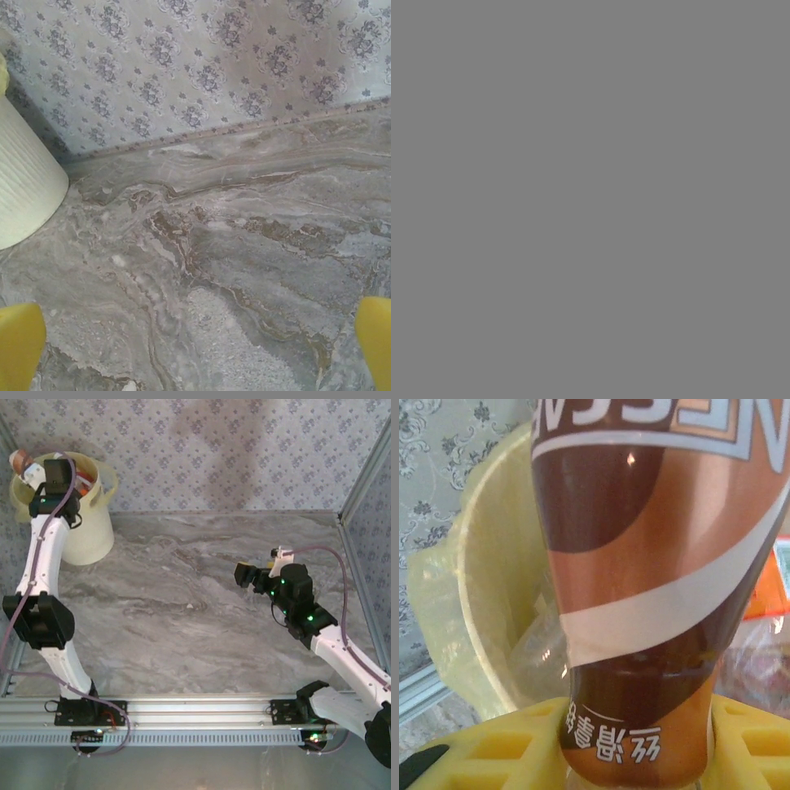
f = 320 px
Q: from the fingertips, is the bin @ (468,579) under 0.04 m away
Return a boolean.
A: false
